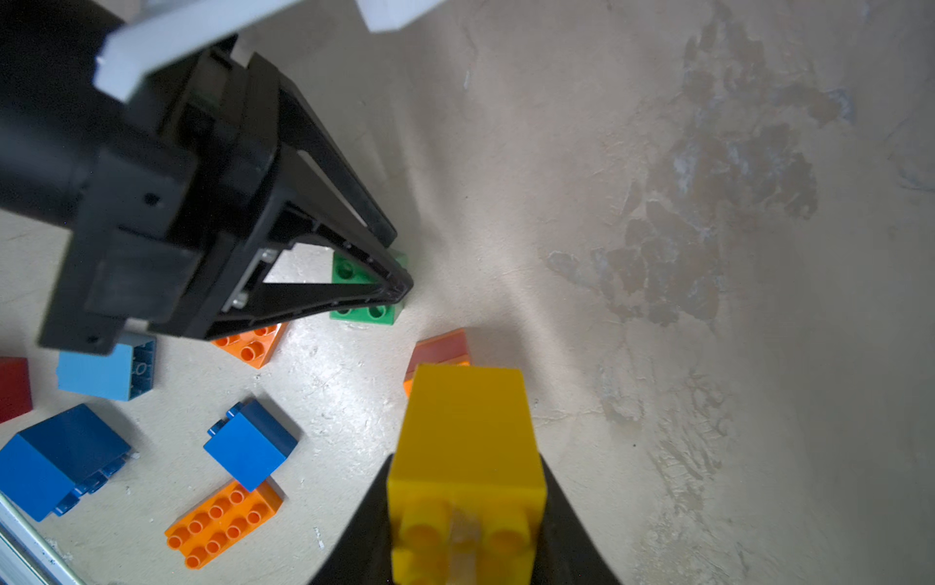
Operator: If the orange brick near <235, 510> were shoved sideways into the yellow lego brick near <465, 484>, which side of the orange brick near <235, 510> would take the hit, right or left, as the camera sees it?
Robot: right
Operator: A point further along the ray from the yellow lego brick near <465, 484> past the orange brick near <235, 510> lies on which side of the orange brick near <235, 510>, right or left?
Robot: left
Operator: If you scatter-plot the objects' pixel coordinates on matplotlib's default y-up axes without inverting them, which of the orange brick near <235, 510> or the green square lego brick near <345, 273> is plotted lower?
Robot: the green square lego brick
